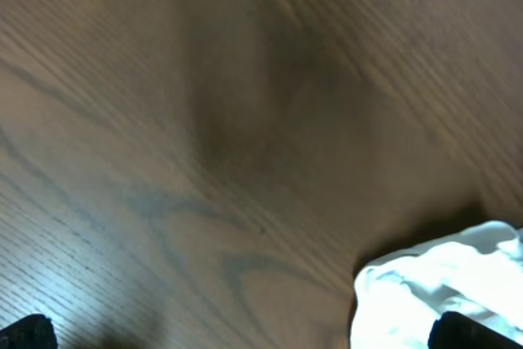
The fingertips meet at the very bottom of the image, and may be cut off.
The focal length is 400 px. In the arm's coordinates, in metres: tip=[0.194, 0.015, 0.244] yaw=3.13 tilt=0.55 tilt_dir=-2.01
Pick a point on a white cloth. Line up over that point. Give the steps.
White cloth: at (490, 273)
Where the gripper would land: (169, 242)
Error right in the picture ≈ 0.270 m
Error up in the picture ≈ -0.026 m
Picture right, in the arm's axes = (cos(yaw), sin(yaw)) = (cos(3.13), sin(3.13)) = (-1.000, 0.012)
Picture up, in the arm's axes = (-sin(yaw), cos(yaw)) = (-0.012, -1.000)
Move = error right × picture right + error up × picture up = 0.270 × (-1.000, 0.012) + (-0.026) × (-0.012, -1.000) = (-0.270, 0.029) m
New position = tip + move = (0.194, 0.015) + (-0.270, 0.029) = (-0.076, 0.044) m
Distance to move = √((-0.270)² + 0.029²) = 0.272 m
Lined up to begin with (within 0.02 m)? 0.272 ≥ 0.02, so no
